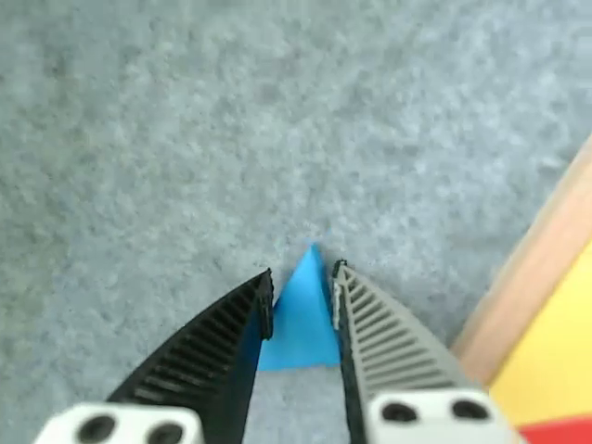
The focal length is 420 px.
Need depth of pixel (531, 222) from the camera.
0.101 m
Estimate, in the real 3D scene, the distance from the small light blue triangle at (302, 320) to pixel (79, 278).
0.070 m
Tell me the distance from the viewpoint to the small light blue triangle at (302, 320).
0.115 m
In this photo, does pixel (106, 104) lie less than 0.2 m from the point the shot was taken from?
yes
